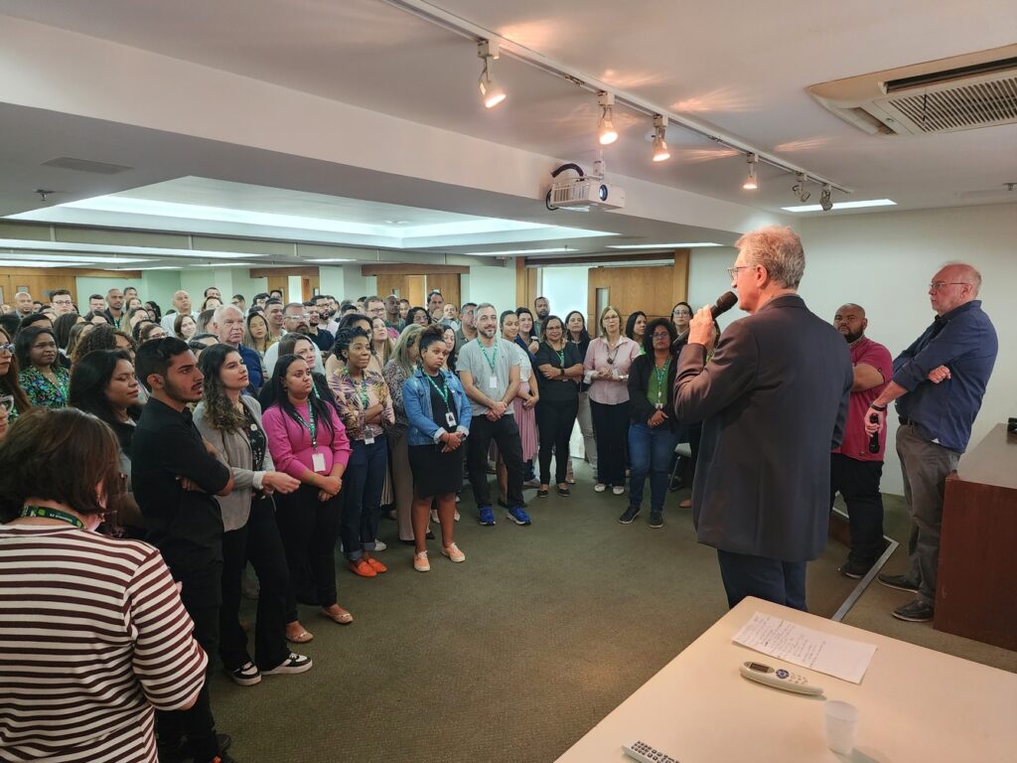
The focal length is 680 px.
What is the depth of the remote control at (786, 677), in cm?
155.4
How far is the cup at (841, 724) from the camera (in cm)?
132.7
